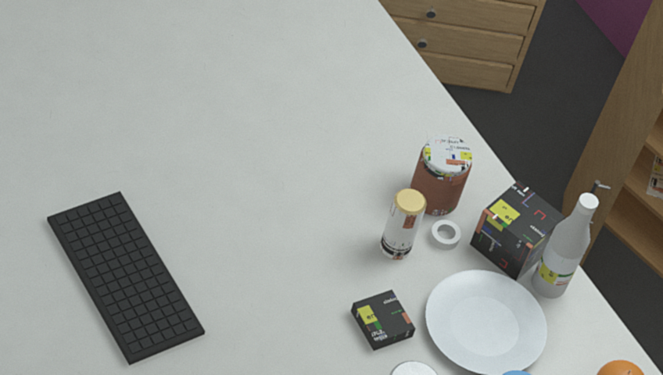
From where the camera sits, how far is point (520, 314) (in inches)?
93.18

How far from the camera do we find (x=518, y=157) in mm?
3720

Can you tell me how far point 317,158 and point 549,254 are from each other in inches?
17.46

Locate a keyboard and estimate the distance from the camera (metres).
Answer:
(125, 277), 2.280 metres

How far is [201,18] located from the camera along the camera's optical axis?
2676 mm

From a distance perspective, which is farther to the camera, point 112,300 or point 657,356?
point 657,356

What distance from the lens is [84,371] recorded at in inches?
86.02

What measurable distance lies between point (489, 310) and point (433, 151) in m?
0.279

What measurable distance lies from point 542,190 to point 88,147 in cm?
154.1

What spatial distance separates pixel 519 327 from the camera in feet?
7.723

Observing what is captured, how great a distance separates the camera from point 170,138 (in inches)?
97.99

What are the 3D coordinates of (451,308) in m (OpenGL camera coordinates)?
(0.195, -0.198, -2.355)

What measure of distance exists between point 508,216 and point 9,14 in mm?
971

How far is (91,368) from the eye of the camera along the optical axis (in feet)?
7.186

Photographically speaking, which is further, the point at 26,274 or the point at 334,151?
the point at 334,151

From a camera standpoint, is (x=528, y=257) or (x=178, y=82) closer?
(x=528, y=257)

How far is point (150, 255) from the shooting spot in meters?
2.316

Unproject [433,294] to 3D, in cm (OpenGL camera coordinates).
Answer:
(16.6, -17.5, -235.2)
